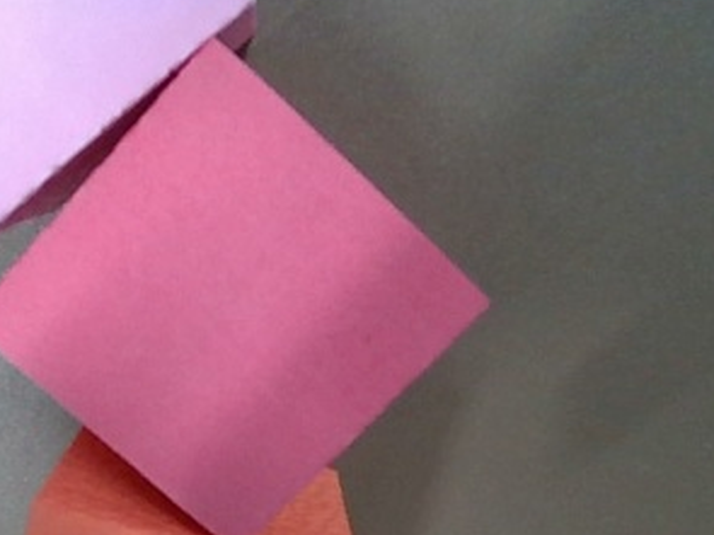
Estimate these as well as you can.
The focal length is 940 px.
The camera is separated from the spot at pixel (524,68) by 20.8 centimetres.
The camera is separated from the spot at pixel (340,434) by 15.3 centimetres.
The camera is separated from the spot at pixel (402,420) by 21.6 centimetres.
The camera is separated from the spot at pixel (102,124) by 14.3 centimetres.
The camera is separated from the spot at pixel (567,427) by 22.0 centimetres.
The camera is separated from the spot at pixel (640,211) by 21.4 centimetres.
